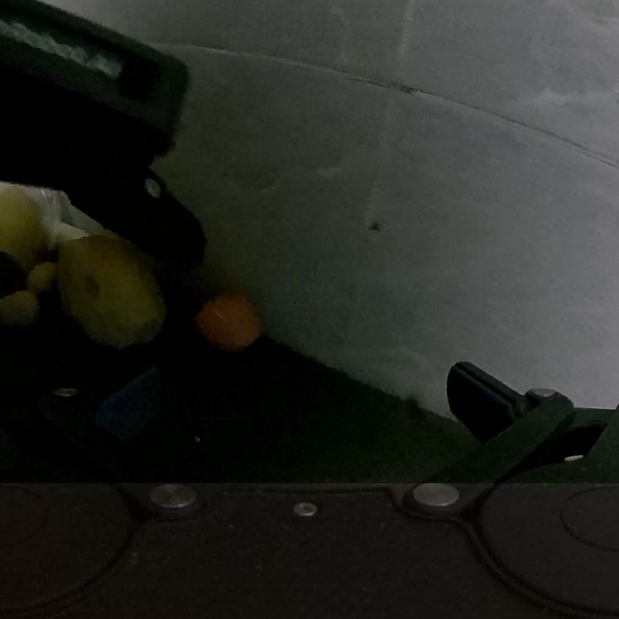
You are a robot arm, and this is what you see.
Looking through the camera, the orange fruit at pixel column 228, row 323 is about 0.206 metres away.
The true width of the orange fruit at pixel column 228, row 323 is 0.029 metres.
